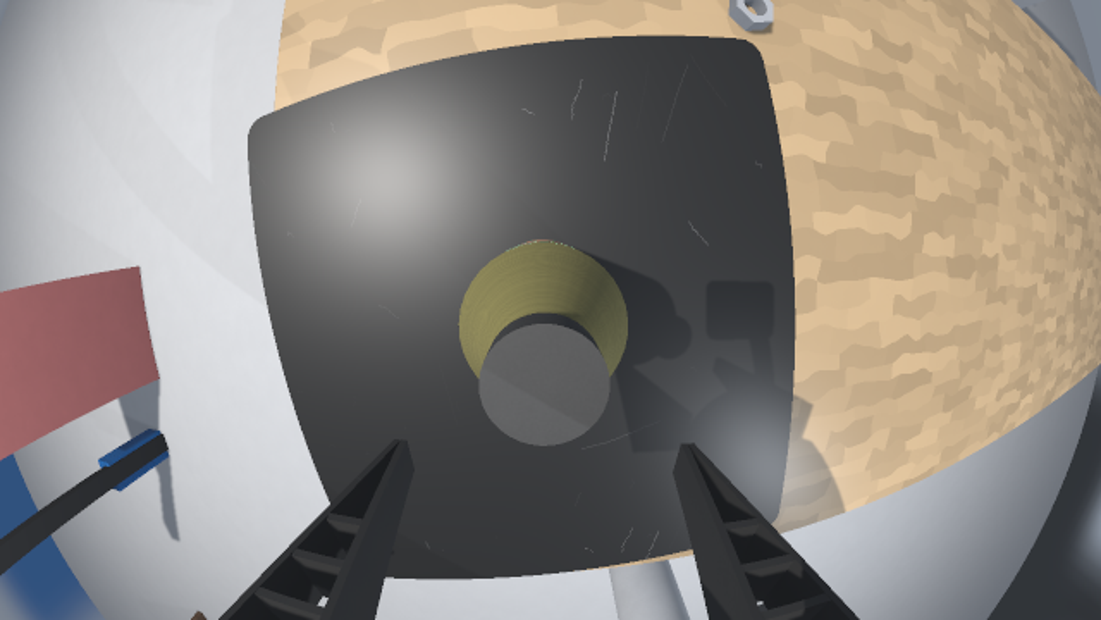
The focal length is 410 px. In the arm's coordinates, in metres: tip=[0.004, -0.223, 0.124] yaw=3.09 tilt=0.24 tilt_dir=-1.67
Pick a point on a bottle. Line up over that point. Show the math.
Bottle: at (544, 353)
Where the gripper would land: (543, 406)
Gap right in the image ≈ 0.000 m
Gap up in the image ≈ 0.027 m
Image right, in the arm's axes = (cos(yaw), sin(yaw)) = (cos(3.09), sin(3.09)) = (-0.999, 0.052)
Image up, in the arm's axes = (-sin(yaw), cos(yaw)) = (-0.052, -0.999)
Move = gap right × image right + gap up × image up = 0.000 × (-0.999, 0.052) + 0.027 × (-0.052, -0.999) = (-0.001, -0.027) m
Target = tip + move = (0.004, -0.223) + (-0.001, -0.027) = (0.003, -0.250) m
Distance to move = √((-0.001)² + (-0.027)²) = 0.027 m
Lined up already (within 0.02 m)? 0.027 ≥ 0.02, so no
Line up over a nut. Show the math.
Nut: at (749, 19)
Where the gripper would land: (543, 406)
Gap right in the image ≈ 0.152 m
Gap up in the image ≈ 0.229 m
Image right, in the arm's axes = (cos(yaw), sin(yaw)) = (cos(3.09), sin(3.09)) = (-0.999, 0.052)
Image up, in the arm's axes = (-sin(yaw), cos(yaw)) = (-0.052, -0.999)
Move = gap right × image right + gap up × image up = 0.152 × (-0.999, 0.052) + 0.229 × (-0.052, -0.999) = (-0.164, -0.221) m
Target = tip + move = (0.004, -0.223) + (-0.164, -0.221) = (-0.160, -0.444) m
Distance to move = √((-0.164)² + (-0.221)²) = 0.275 m
Lined up already (within 0.02 m)? 0.275 ≥ 0.02, so no
